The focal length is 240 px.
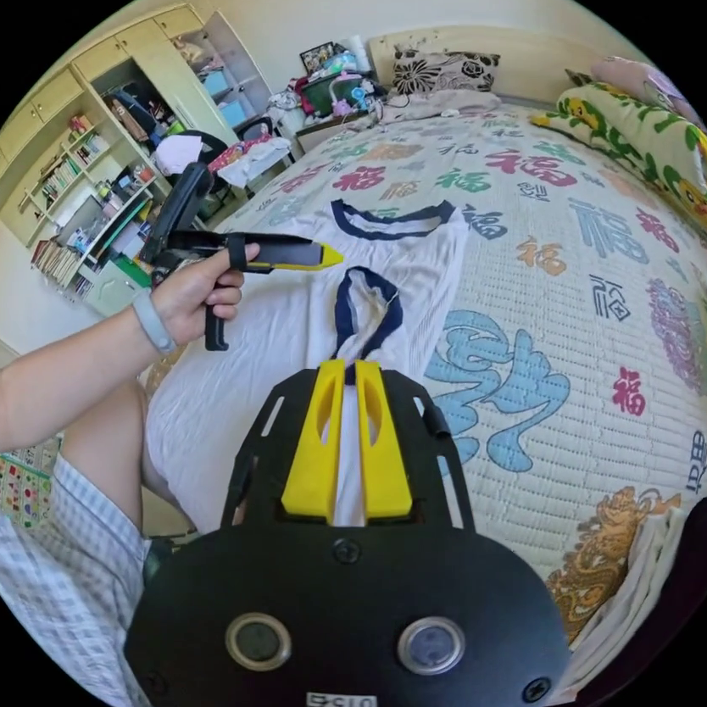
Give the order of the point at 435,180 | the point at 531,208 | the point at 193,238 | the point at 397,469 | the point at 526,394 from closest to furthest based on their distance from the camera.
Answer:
the point at 397,469, the point at 526,394, the point at 193,238, the point at 531,208, the point at 435,180

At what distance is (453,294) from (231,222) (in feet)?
1.974

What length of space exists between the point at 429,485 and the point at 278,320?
24.1 cm

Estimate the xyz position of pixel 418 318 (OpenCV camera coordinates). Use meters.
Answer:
(0.056, -0.031, 0.200)

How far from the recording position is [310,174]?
20.69 inches

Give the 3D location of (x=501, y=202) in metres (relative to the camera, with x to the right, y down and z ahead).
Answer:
(0.192, -0.200, 0.242)

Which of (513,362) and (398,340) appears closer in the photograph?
(513,362)

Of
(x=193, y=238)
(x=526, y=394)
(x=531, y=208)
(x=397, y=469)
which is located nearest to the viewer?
(x=397, y=469)

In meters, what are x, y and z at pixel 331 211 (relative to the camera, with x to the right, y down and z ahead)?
(-0.035, -0.231, 0.351)

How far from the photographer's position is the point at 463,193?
0.882ft

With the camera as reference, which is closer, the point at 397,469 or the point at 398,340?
the point at 397,469

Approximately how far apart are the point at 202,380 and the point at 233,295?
13.3 centimetres

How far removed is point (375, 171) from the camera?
397 millimetres

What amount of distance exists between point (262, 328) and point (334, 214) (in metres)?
0.205

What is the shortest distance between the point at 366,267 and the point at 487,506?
9.61 inches

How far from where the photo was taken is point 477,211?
244 millimetres

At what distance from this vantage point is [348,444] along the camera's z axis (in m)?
0.172

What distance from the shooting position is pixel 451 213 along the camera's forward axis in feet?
0.735

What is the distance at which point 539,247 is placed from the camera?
0.191 metres

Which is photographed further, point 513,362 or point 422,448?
point 513,362

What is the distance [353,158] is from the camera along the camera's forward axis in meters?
0.491

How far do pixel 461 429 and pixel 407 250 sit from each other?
0.192 metres

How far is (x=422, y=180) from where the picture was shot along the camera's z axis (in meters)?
0.321
